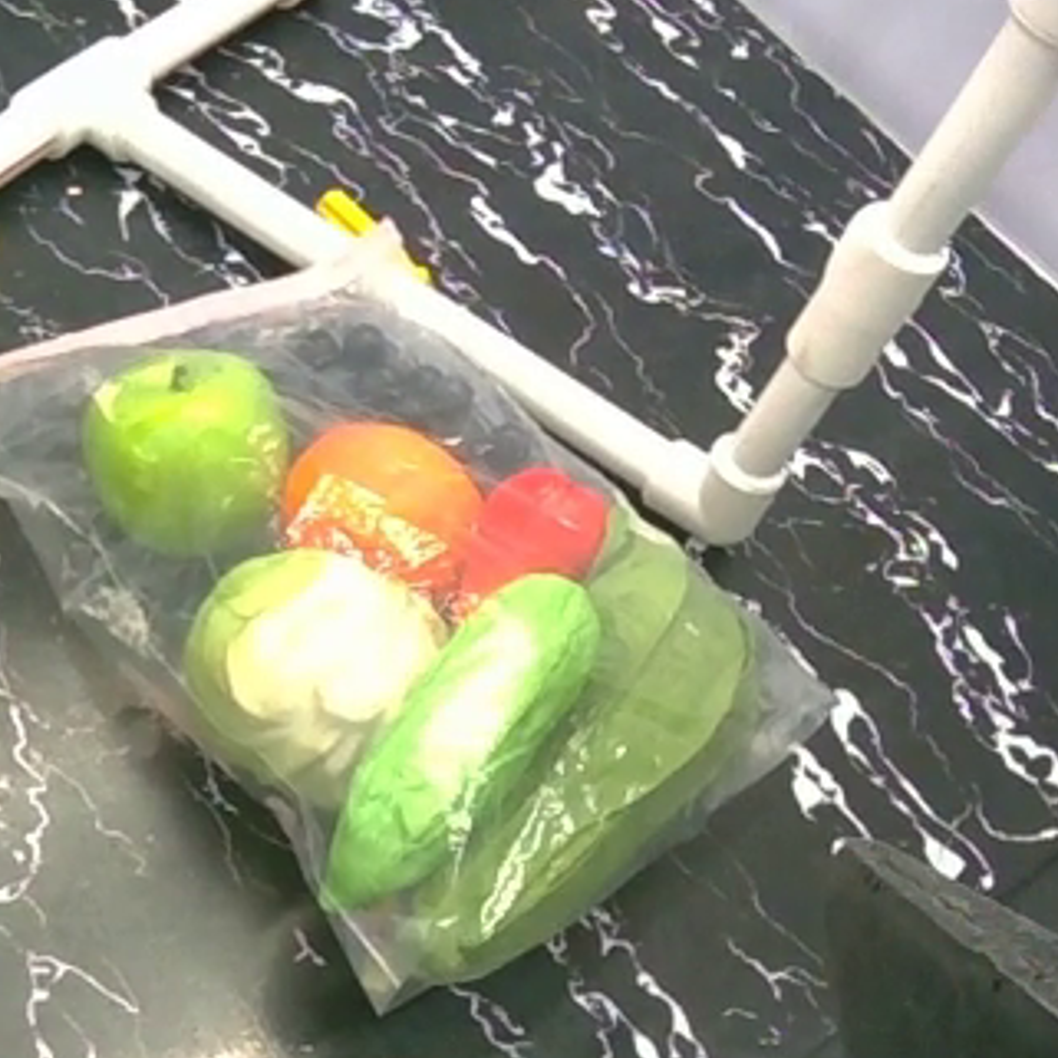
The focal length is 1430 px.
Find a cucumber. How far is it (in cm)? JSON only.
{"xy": [449, 759], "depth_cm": 42.7}
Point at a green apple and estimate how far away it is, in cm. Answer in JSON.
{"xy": [186, 436], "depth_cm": 51.5}
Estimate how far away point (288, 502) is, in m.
0.527
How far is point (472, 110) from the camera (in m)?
0.777
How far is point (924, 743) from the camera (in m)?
0.616
